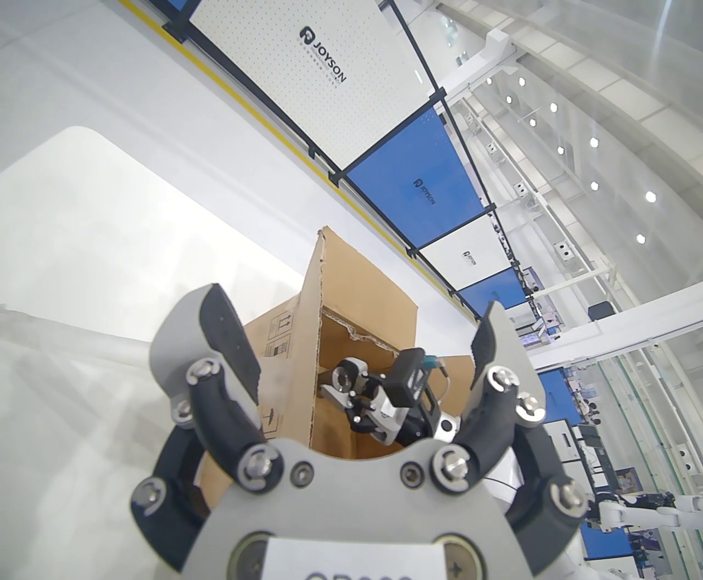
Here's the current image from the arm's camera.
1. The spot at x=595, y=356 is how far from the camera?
approx. 5.20 meters
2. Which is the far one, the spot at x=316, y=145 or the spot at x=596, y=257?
the spot at x=596, y=257
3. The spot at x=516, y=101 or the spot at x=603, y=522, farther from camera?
the spot at x=516, y=101
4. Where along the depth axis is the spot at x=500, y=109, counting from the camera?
approx. 7.82 meters
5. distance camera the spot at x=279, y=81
approx. 1.77 meters
